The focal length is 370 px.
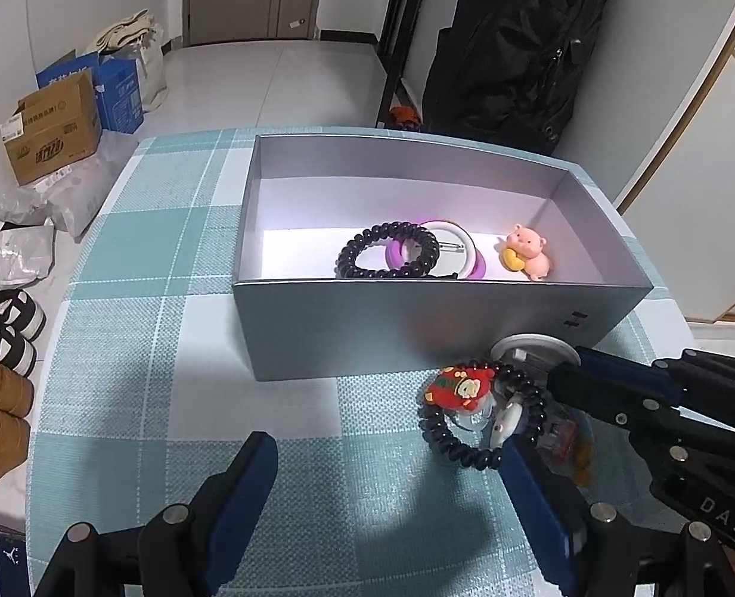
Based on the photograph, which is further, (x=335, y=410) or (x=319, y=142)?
(x=319, y=142)

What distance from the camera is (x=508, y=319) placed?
0.14 metres

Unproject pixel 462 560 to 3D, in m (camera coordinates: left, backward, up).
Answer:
(-0.036, -0.112, -0.101)

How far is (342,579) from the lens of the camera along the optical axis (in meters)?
0.10

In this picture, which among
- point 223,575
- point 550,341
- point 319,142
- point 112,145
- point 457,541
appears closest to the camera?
point 223,575

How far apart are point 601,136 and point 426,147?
0.39 m

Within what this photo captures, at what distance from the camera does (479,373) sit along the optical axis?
0.458 ft

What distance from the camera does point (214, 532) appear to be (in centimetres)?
6.1

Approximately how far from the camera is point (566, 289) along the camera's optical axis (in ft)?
0.42

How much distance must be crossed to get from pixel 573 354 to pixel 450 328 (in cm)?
5.6

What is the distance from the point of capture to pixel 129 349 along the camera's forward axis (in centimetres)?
14.7

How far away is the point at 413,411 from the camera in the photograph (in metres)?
0.15

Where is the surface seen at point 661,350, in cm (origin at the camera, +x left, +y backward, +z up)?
(-20.9, -19.9, -2.9)

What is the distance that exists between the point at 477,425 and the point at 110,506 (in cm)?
16.3

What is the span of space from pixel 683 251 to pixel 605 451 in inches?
22.89

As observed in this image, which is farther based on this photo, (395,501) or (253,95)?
(253,95)

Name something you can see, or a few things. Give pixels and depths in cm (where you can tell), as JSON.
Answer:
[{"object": "black bead bracelet", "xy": [388, 252]}, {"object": "grey box", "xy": [388, 323], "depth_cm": 13.0}, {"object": "white round badge", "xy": [532, 347], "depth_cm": 14.6}, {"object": "red charm", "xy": [460, 386], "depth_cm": 14.1}, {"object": "black bag", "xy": [514, 42]}]

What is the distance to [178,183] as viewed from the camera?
0.22 metres
